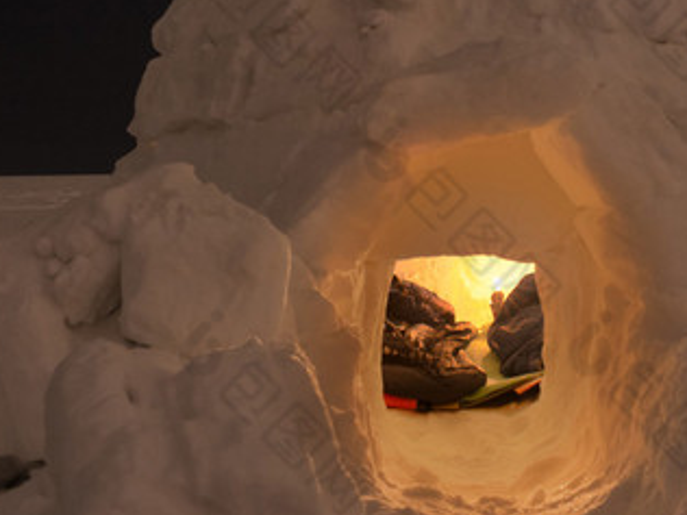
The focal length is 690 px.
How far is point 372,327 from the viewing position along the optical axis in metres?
4.58

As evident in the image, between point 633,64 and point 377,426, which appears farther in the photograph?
point 377,426

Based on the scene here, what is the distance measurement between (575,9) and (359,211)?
5.15 feet

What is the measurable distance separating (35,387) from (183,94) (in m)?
2.15

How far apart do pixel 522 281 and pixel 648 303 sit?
5.50 m

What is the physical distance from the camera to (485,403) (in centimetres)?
658

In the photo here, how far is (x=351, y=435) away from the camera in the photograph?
359 cm

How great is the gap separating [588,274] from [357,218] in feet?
5.43

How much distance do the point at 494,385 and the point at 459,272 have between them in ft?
9.19

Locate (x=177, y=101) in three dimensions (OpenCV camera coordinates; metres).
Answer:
(-0.92, -0.90, 4.06)

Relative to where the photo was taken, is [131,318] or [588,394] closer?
[131,318]

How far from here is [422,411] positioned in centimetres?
659

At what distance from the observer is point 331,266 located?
3416mm

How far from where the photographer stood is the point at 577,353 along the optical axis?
4332 mm

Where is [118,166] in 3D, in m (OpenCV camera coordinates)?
(-1.31, -0.56, 4.35)

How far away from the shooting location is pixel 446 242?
4134 millimetres

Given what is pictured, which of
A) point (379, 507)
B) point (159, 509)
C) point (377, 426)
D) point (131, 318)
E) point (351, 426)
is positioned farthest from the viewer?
point (377, 426)

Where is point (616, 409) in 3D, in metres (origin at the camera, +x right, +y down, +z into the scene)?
(1.41, 0.79, 3.45)

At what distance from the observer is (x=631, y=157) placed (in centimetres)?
314

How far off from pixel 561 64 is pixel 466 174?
1.23 meters

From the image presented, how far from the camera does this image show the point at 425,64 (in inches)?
130

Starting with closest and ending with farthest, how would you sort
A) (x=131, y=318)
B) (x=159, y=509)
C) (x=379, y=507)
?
1. (x=159, y=509)
2. (x=131, y=318)
3. (x=379, y=507)

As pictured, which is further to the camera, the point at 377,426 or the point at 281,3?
the point at 377,426
